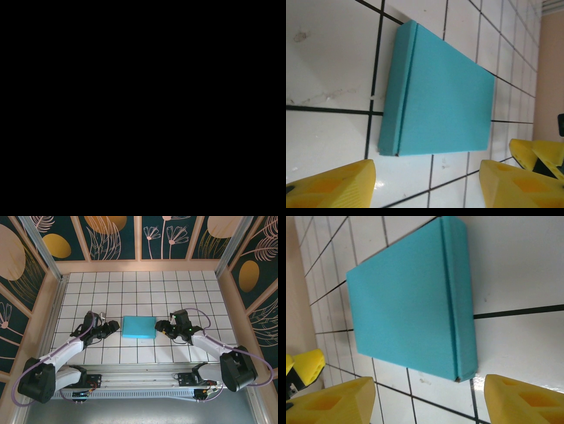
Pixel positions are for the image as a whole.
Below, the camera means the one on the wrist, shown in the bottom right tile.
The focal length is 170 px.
Depth check: which is nearer the camera, the point at (394, 330) or the point at (528, 356)? Return JSON. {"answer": "point at (528, 356)"}
Range to the box located at (408, 303), in centimetres? No need to be exact. Return JSON. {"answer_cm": 17}
Can you tell how far the point at (317, 278) is from the camera, in centimetres? No need to be exact. Return JSON. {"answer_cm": 49}
Say the depth of the point at (473, 288). Report lengths in centimetres. No need to be exact. Return JSON. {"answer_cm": 15}
How far is the point at (323, 319) from where the picture was taken, in centimetres? No need to be exact. Return JSON. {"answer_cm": 50}
Depth of the point at (431, 283) from the viewer, in centimetres? No need to be exact. Return JSON. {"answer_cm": 14}
The point at (504, 398) is how far from the camera, in centimetres? No need to be exact. Return JSON. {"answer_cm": 7}
